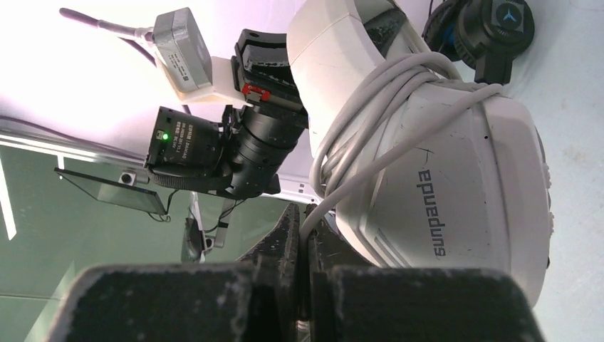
The range from the camera to point (370, 58) is 12.4 cm.
Point (229, 74) sits 22.9 cm from the camera.
Of the two, point (228, 170) and point (481, 212), the farther is point (228, 170).
Measured from the camera, point (272, 253) is 8.5 cm away.
The depth at point (278, 247) is 8.9 cm.
